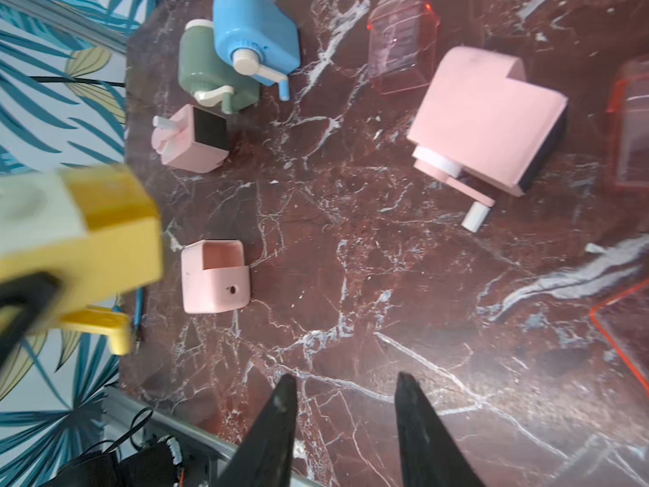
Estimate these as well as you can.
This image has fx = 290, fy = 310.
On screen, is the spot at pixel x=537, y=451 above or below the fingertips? The spot at pixel x=537, y=451 appears below the fingertips in the picture.
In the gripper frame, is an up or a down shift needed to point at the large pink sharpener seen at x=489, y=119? The gripper should go up.
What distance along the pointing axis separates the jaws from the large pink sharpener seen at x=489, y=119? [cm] About 11.5cm along the axis.
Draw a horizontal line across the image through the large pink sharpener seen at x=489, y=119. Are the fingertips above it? No.
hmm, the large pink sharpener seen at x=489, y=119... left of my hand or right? Right, I think.
